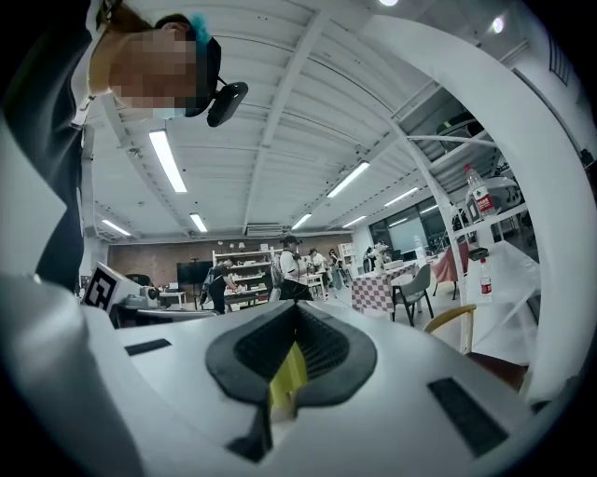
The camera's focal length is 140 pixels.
(1) Which object, the spot at [209, 197] or the spot at [281, 232], has more distance to the camera? Answer in a sentence.
Solution: Out of the spot at [209, 197] and the spot at [281, 232], the one further from the camera is the spot at [281, 232].
(2) Does the spot at [332, 243] or the spot at [218, 261] sit farther from the camera? Answer in a sentence.
Solution: Of the spot at [332, 243] and the spot at [218, 261], the one farther from the camera is the spot at [332, 243].
(3) How much distance separates the camera from the spot at [187, 248]? Answer in a sentence.
Solution: Along the camera's viewing axis, the spot at [187, 248] is 14.0 ft out.
(4) The spot at [169, 246] is how far from the camera? Answer in a sentence.
Solution: Measured from the camera, the spot at [169, 246] is 13.2 ft away.
